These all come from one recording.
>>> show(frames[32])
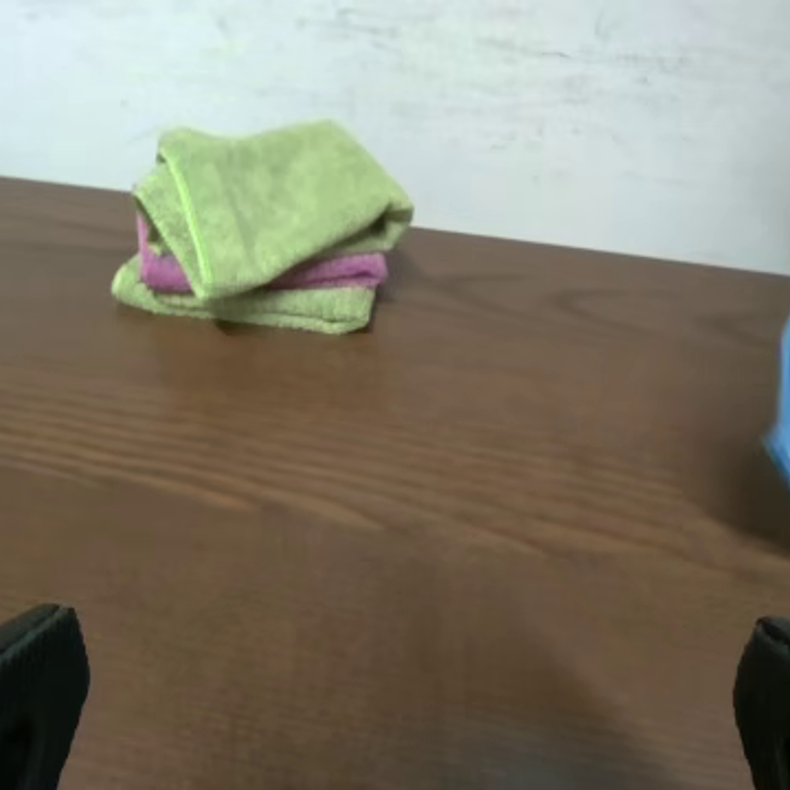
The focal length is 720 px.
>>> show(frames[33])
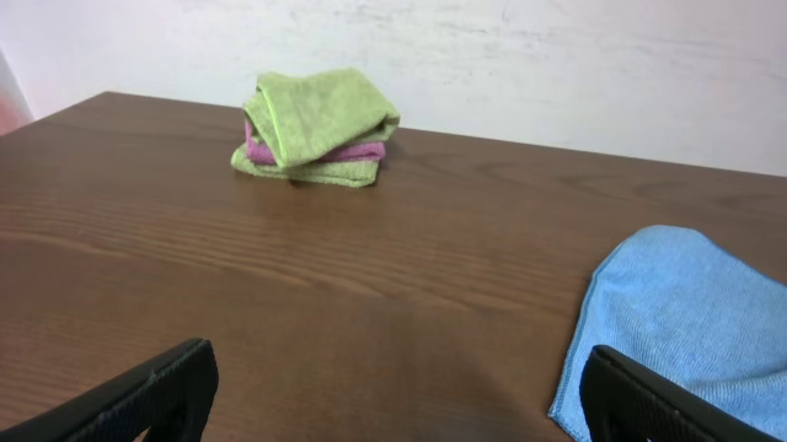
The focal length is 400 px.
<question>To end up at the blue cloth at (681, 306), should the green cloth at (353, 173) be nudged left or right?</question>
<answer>right</answer>
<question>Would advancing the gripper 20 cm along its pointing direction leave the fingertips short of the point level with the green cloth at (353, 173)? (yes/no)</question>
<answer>Yes</answer>
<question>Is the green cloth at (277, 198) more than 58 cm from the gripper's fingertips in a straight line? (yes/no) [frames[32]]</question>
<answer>No</answer>
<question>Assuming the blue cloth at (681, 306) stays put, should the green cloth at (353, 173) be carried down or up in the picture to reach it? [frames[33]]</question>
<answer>down</answer>
